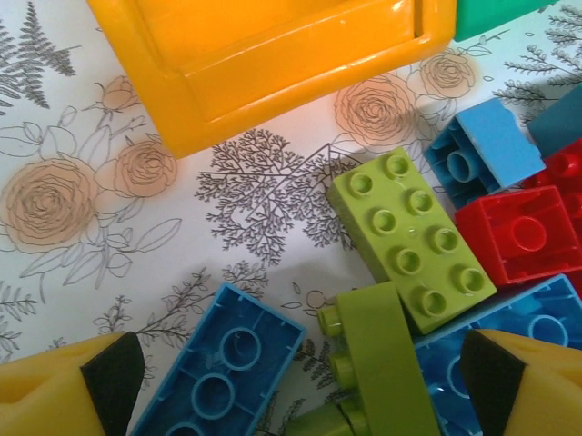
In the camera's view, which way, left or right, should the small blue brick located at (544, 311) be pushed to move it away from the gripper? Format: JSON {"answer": "right"}
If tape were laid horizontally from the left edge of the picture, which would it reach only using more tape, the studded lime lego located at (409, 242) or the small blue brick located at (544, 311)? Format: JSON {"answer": "the small blue brick"}
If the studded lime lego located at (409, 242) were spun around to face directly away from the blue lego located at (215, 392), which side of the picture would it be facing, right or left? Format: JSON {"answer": "right"}
